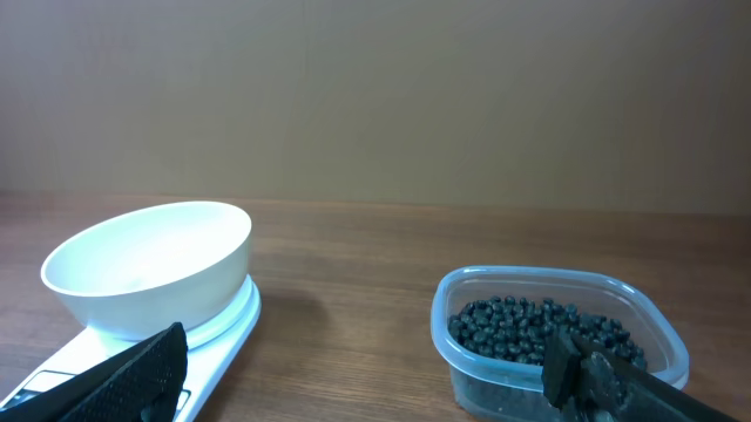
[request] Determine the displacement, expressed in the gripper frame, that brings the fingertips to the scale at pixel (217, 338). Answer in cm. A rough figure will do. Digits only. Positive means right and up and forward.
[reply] (-14, -17, 18)
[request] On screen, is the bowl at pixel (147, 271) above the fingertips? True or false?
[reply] True
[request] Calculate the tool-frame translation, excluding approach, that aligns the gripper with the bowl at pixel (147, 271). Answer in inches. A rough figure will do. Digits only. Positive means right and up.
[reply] (-9, -6)
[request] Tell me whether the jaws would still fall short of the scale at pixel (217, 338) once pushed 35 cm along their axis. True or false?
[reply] False
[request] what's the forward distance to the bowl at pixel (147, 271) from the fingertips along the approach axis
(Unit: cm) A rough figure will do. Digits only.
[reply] 26
